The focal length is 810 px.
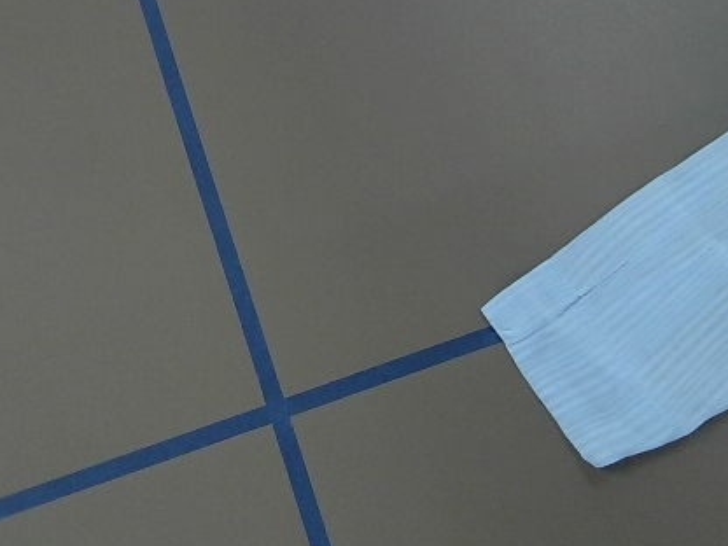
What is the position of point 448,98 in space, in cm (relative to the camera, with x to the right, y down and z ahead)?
(4.9, -10.1, 46.7)

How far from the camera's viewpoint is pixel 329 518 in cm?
42.1

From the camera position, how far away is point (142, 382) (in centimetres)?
43.3

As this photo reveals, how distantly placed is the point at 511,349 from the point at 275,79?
20.3 cm

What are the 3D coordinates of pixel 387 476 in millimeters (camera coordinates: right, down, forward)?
(12, 104, 426)

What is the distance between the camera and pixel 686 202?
0.456 metres

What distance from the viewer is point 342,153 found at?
0.460m

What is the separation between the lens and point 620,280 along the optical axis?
17.58 inches

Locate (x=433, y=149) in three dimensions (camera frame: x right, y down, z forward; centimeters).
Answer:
(3.9, -7.0, 46.1)

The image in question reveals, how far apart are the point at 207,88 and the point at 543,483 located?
0.285m

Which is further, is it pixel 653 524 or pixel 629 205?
pixel 629 205

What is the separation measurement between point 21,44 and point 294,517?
0.313 m

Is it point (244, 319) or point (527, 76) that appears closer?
point (244, 319)

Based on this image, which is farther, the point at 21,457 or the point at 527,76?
the point at 527,76

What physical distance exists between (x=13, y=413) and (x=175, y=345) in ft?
0.299

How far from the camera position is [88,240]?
0.447 metres

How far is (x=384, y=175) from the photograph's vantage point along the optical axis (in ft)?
1.501

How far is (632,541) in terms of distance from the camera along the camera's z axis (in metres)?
0.422

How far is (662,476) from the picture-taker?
1.404 feet

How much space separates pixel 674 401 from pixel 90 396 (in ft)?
1.003

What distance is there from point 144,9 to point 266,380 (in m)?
0.233
